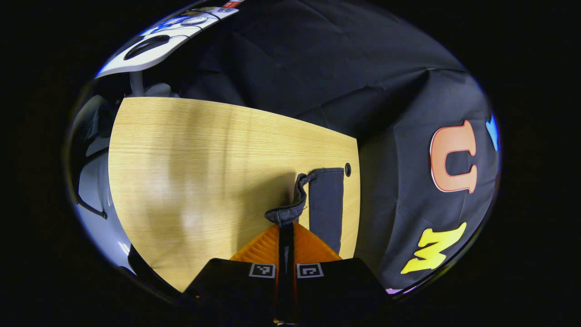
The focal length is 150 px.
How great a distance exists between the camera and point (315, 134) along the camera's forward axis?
1.245 feet

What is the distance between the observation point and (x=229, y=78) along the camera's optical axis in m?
0.68

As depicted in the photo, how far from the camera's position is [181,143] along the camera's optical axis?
0.16 metres

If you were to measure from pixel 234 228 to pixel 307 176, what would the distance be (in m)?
0.20

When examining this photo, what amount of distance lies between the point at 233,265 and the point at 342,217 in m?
0.49

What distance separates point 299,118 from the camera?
0.79m

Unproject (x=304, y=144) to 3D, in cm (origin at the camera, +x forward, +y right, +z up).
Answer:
(34.5, 3.6, 5.9)

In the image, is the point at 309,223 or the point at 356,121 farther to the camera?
the point at 356,121

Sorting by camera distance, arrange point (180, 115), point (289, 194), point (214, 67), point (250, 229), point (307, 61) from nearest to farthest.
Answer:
1. point (180, 115)
2. point (250, 229)
3. point (289, 194)
4. point (307, 61)
5. point (214, 67)

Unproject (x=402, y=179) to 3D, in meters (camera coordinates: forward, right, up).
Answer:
(0.473, 0.477, -0.062)

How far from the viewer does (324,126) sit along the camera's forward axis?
30.31 inches

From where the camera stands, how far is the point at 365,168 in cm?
61.5

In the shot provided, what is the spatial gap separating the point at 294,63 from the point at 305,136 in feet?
1.65

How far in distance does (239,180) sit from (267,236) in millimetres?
138

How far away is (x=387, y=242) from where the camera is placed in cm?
49.5

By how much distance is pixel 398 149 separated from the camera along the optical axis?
48.6 centimetres

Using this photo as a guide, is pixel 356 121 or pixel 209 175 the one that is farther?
pixel 356 121

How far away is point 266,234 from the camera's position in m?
0.12

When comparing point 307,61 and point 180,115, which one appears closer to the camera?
point 180,115

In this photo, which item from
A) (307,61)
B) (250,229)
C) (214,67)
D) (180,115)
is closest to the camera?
(180,115)

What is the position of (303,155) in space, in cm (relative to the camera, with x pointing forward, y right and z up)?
(34.1, 3.4, 2.9)

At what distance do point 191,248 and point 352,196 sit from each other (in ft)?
1.84

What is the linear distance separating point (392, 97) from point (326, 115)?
386 millimetres
